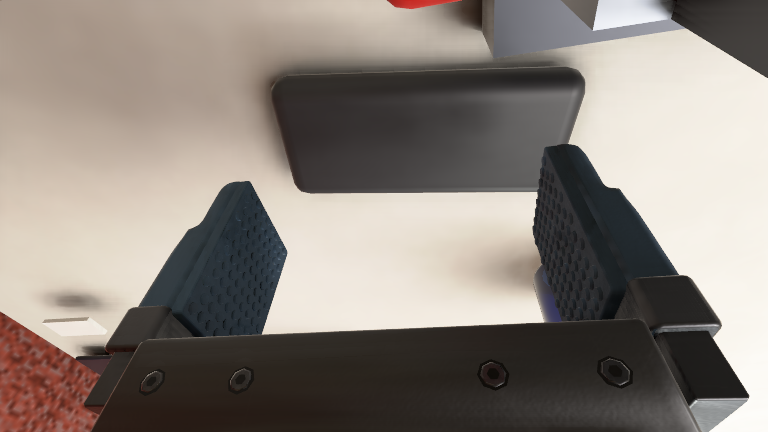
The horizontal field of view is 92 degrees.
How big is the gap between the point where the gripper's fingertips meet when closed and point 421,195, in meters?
0.077

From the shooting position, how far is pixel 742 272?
0.235m

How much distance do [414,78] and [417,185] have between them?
5.1 cm

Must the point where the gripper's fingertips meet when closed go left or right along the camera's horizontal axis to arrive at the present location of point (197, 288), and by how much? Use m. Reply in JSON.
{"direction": "left", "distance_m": 0.052}

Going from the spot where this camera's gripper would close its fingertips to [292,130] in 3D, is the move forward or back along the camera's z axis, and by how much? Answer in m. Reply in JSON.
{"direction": "forward", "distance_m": 0.030}

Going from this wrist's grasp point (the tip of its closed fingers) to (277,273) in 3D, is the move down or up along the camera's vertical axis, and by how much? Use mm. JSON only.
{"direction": "down", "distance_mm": 25}

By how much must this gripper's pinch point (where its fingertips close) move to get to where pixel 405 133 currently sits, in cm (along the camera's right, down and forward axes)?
(0.5, -3.2, 2.8)

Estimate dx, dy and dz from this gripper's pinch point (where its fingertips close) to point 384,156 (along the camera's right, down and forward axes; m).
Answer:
(-0.004, -0.024, 0.036)

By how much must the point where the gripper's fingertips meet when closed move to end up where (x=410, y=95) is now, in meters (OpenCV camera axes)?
(0.006, -0.045, 0.017)

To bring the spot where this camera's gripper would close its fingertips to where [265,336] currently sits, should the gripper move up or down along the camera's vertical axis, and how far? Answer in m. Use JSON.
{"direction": "down", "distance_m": 0.026}

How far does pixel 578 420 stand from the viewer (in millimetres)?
52

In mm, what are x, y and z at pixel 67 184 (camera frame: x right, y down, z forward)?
(-184, -18, 214)

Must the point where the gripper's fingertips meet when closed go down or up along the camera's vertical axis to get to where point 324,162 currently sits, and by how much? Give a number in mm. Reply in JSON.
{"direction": "up", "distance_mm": 22}

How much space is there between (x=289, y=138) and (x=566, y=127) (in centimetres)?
11.9

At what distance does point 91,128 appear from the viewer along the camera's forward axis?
0.187m

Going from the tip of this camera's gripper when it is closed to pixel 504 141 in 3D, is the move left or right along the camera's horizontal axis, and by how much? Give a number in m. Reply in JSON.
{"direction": "right", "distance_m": 0.047}

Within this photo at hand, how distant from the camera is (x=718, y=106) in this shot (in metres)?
0.162

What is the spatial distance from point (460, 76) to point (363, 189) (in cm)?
6.9

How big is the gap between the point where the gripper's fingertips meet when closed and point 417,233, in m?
0.098

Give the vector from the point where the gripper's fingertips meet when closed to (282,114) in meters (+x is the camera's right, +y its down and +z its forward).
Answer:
(-0.047, -0.040, 0.025)
